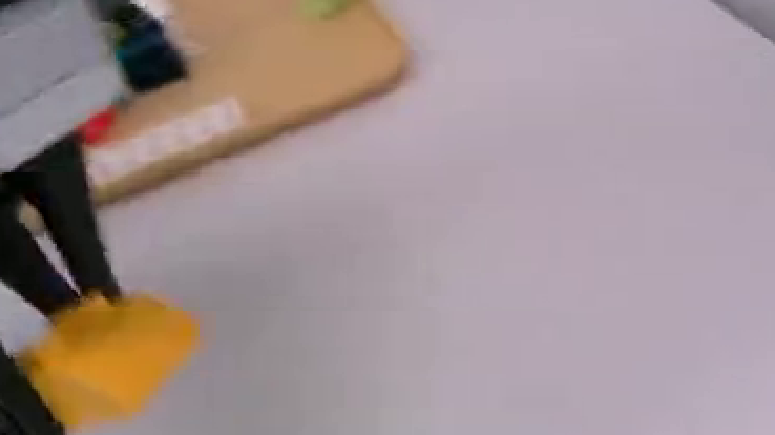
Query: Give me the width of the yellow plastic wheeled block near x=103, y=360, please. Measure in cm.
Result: 3.9 centimetres
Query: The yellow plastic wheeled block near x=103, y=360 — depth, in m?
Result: 0.211 metres
